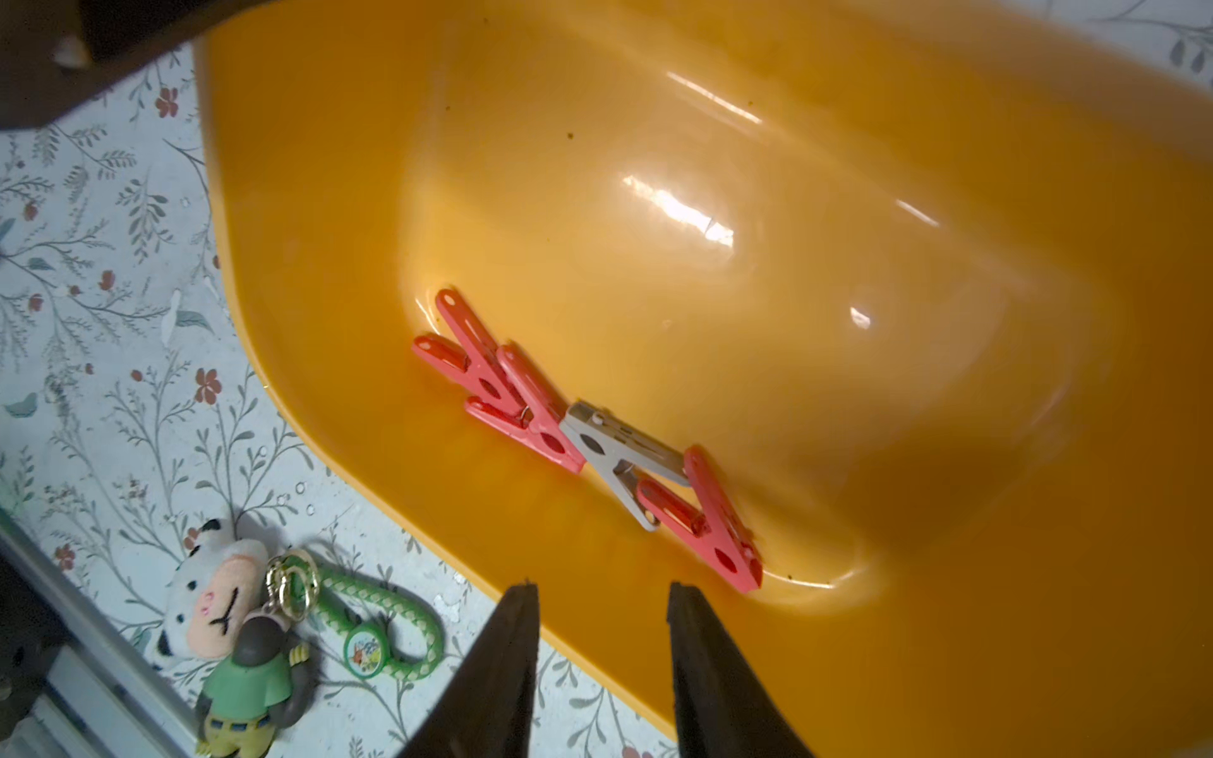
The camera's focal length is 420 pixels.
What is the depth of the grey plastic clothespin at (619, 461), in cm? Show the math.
Real size ≈ 2.4 cm
Opposite edges: (602, 477), (648, 435)
Apparent size = √((648 − 602)² + (477 − 435)²) = 62 px
Distance from the camera = focal length × real size ÷ apparent size = 420 × 2.4 ÷ 62 = 16.3 cm
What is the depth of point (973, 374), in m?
0.124
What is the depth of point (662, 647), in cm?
14.1
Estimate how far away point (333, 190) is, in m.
0.143
